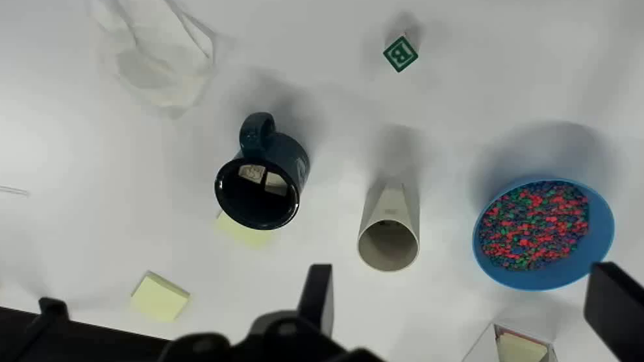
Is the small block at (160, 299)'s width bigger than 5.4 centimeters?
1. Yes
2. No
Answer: 1
